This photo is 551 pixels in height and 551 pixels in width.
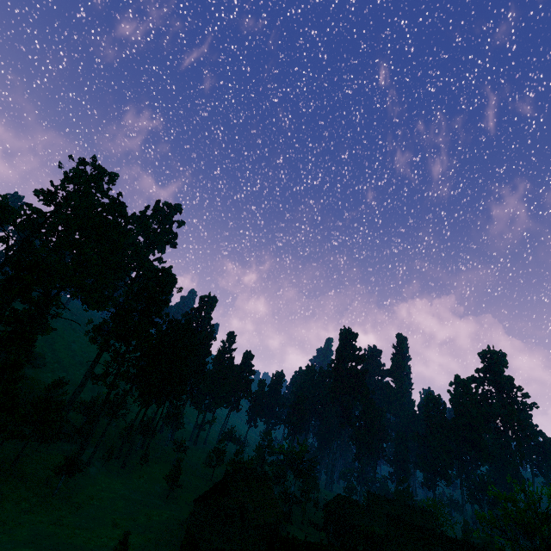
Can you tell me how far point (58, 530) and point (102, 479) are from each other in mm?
17235

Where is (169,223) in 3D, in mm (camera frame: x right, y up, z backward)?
(-29355, 14381, -76062)

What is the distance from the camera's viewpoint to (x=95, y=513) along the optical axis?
35250 mm

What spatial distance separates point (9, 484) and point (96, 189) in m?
54.9

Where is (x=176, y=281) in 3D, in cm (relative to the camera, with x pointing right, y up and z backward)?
(-2158, -121, -5978)

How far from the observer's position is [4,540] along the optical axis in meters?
26.0

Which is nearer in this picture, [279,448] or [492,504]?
[279,448]

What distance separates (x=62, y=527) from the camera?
3066 cm

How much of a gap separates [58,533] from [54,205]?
58516 mm

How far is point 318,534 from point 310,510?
1804 centimetres

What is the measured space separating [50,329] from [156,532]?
144 feet

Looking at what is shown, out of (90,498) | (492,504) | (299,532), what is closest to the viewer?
(90,498)

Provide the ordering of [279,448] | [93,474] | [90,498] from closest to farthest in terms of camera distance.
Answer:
[90,498]
[93,474]
[279,448]

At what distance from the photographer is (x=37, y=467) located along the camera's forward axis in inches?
1529

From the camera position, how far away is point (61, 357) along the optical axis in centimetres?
7862

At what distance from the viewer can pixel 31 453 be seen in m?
41.4

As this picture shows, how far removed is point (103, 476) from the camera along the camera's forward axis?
46406 mm

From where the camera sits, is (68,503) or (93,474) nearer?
(68,503)

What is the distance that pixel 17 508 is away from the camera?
3109 centimetres

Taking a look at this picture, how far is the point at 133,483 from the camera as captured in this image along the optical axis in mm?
49531

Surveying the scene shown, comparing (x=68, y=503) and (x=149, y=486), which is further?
(x=149, y=486)

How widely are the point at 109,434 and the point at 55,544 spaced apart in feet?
146

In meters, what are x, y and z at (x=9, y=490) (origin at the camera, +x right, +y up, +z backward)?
(-31.42, -25.41, -32.59)
